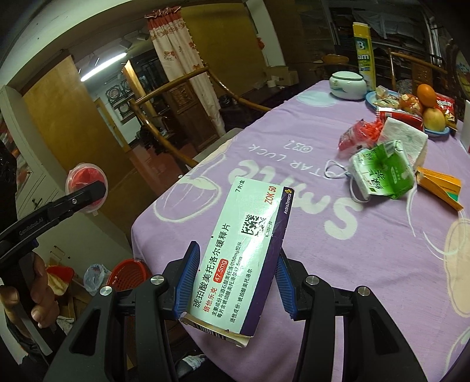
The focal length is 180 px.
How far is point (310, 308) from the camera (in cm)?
6.1
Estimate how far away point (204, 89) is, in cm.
157.1
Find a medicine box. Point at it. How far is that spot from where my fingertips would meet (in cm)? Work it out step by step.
Where the fingertips would meet: pixel (237, 249), depth ≈ 12.9 cm
Medicine box: pixel (238, 259), depth ≈ 10.0 cm
Forward = object depth - fingertip depth = 10.0 - 12.9 = -2.9 cm
Right of the fingertips ≈ 0.0 cm
Down from the fingertips ≈ -0.3 cm
Total distance = √(forward² + right² + down²) = √((-2.9)² + 0.0² + (-0.3)²) = 2.9 cm
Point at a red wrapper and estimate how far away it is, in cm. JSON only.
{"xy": [358, 135], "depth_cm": 23.8}
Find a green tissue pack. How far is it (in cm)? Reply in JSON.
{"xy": [382, 170], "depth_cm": 21.2}
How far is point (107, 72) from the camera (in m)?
2.764
